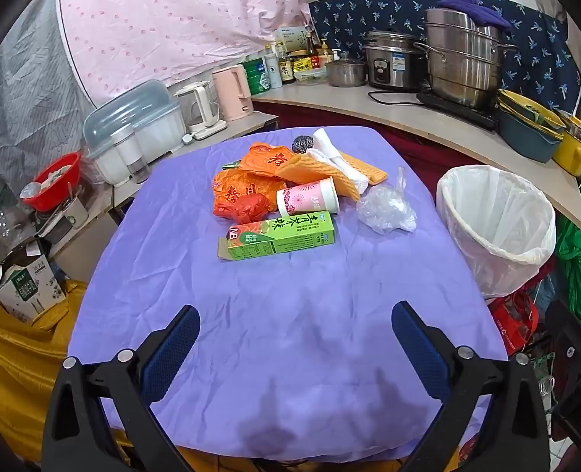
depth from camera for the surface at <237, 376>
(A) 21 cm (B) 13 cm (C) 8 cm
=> A
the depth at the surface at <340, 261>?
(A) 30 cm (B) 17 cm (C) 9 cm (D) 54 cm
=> A
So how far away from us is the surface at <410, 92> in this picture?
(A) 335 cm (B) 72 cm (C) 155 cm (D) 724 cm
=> B
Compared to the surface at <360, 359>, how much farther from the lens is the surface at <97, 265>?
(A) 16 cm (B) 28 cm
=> A
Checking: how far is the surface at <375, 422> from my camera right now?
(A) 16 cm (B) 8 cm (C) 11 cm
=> A
